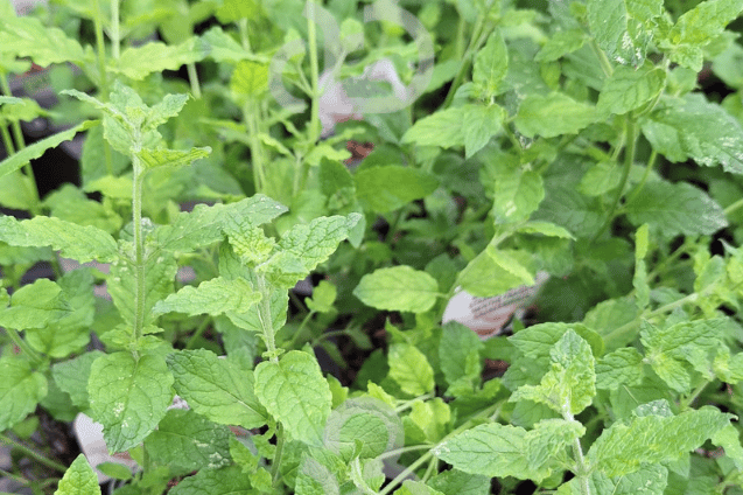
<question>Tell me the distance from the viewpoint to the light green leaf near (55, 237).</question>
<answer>35.7 centimetres, roughly.</answer>
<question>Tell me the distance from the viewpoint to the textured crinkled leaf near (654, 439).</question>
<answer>33.7 centimetres, roughly.</answer>
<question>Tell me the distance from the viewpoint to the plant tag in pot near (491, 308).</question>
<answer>50.4 centimetres, roughly.</answer>
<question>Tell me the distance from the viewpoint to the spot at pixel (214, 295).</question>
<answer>34.2 centimetres, roughly.</answer>
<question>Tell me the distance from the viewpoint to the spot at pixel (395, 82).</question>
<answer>56.0 centimetres, roughly.</answer>
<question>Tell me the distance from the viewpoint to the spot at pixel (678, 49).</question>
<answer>40.4 centimetres, roughly.</answer>
